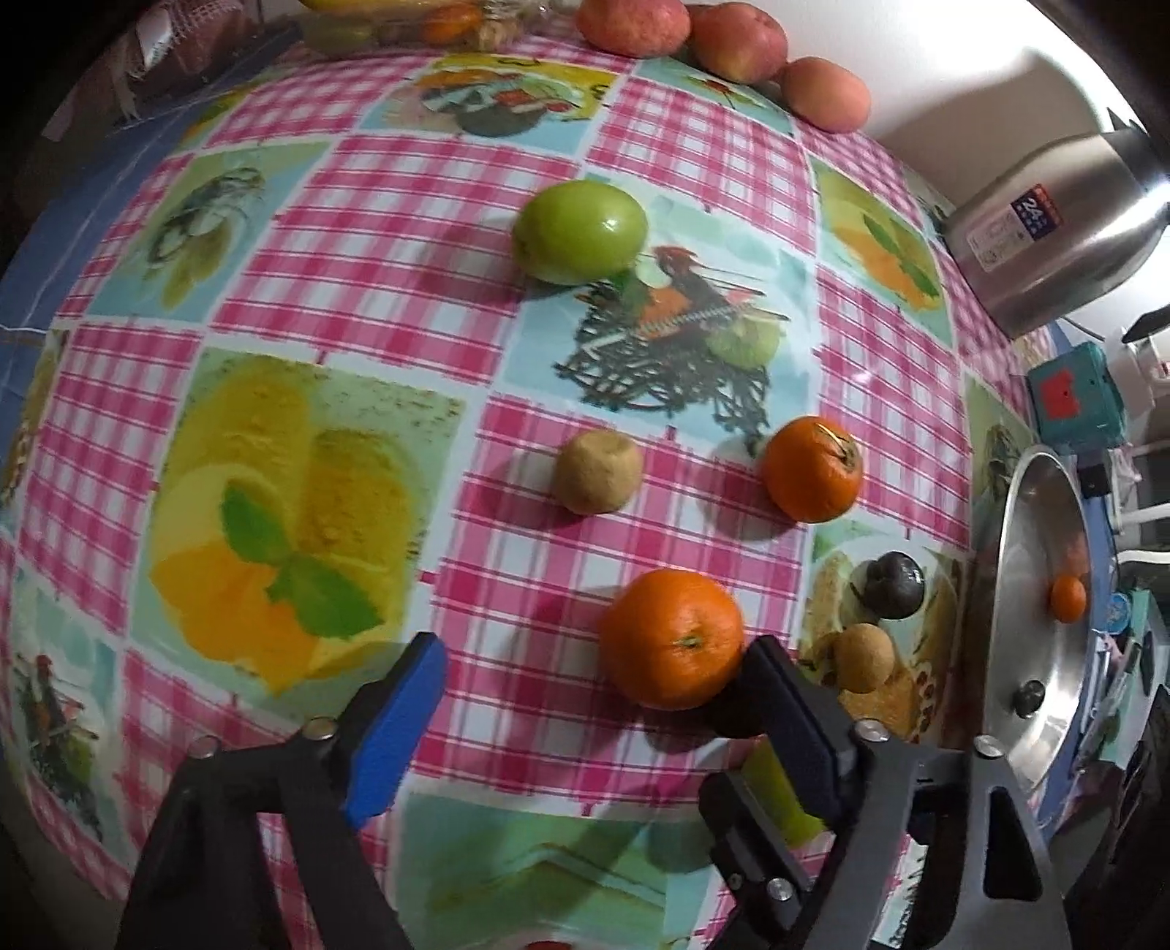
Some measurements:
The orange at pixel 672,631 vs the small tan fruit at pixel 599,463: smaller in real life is the small tan fruit.
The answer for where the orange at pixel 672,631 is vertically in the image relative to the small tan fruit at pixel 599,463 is down.
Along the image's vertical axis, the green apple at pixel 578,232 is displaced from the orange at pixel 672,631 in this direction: up.
